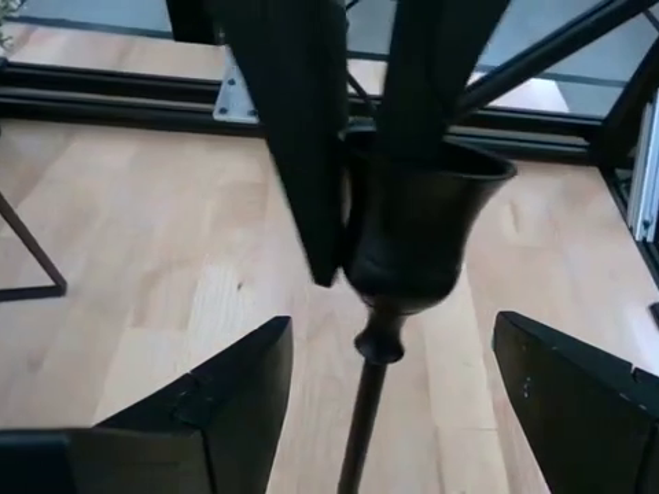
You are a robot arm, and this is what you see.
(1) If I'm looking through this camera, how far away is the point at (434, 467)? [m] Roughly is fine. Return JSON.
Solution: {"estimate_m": 0.30}
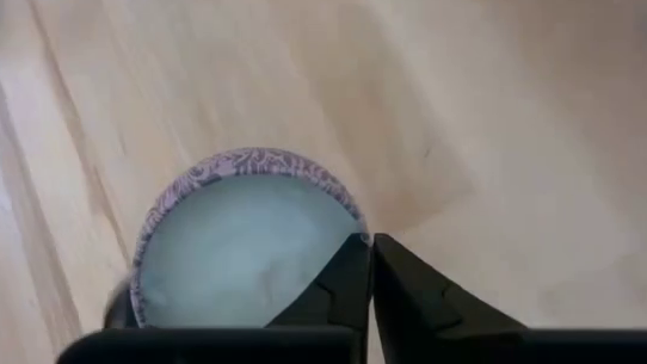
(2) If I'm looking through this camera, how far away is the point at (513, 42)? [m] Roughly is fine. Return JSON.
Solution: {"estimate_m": 0.18}
